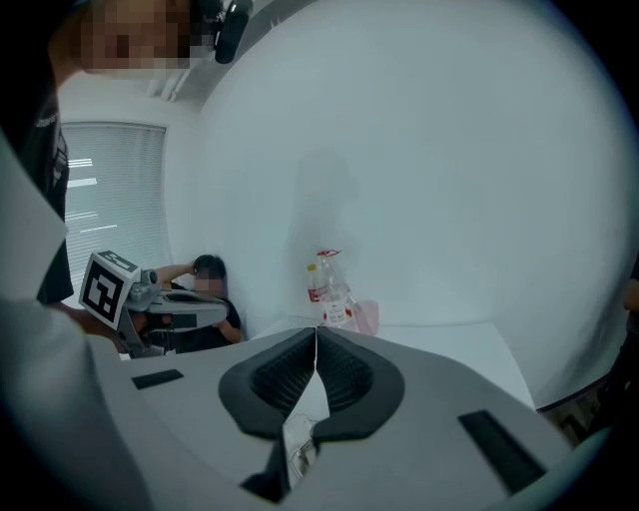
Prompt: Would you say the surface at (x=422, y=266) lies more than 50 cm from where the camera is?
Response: No

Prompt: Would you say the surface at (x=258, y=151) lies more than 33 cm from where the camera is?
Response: Yes

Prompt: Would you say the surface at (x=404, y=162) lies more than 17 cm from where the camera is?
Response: Yes

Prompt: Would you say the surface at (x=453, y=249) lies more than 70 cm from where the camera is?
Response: No

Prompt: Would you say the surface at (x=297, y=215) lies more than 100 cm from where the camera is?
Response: No

